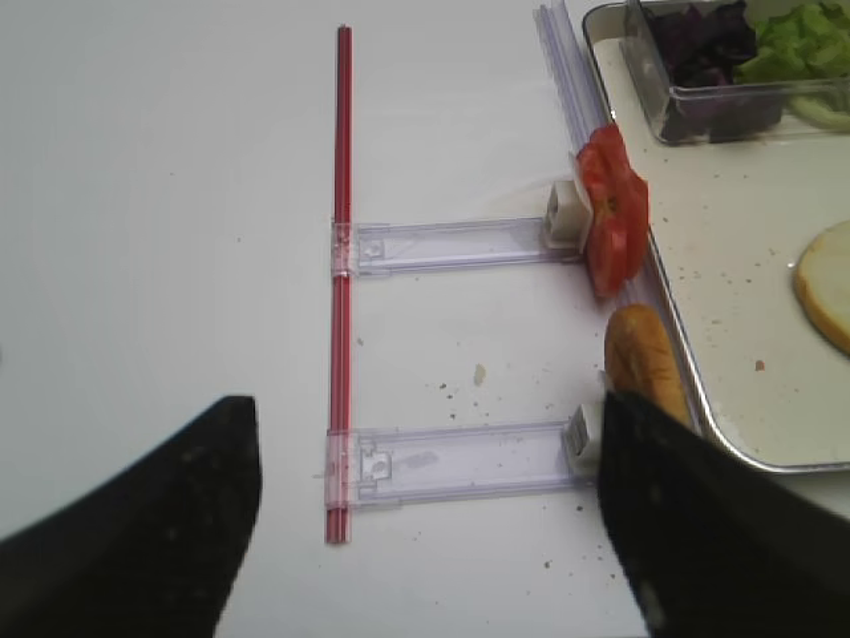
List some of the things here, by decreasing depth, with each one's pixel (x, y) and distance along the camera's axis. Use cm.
clear plastic strip: [583, 110]; 47.2 cm
purple cabbage: [696, 49]; 46.7 cm
green lettuce: [812, 41]; 44.9 cm
clear plastic container: [675, 114]; 42.9 cm
clear plastic strip: [359, 249]; 40.8 cm
white plastic block: [567, 221]; 37.8 cm
metal tray: [763, 383]; 35.0 cm
red tomato slice: [607, 241]; 34.7 cm
red tomato slice: [631, 193]; 34.2 cm
clear plastic strip: [364, 468]; 33.1 cm
red rod: [338, 520]; 31.8 cm
round flatbread: [639, 356]; 26.7 cm

